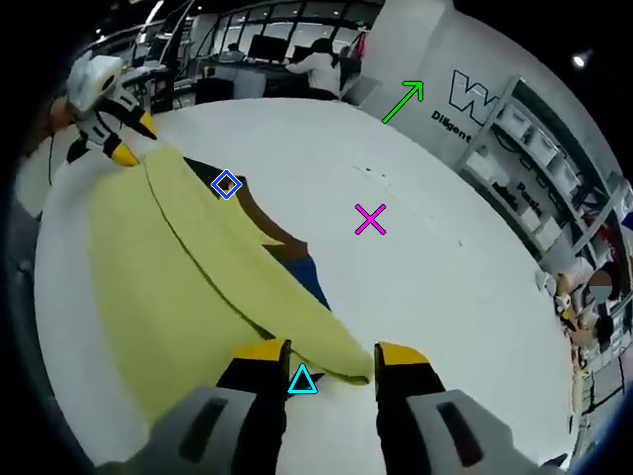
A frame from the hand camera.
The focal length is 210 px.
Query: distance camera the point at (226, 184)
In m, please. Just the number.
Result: 0.221
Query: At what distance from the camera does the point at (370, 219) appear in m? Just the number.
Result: 0.279
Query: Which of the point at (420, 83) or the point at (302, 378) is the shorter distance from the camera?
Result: point at (302, 378)
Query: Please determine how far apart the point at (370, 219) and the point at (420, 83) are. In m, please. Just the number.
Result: 2.520
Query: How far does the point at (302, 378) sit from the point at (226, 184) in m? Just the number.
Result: 0.220
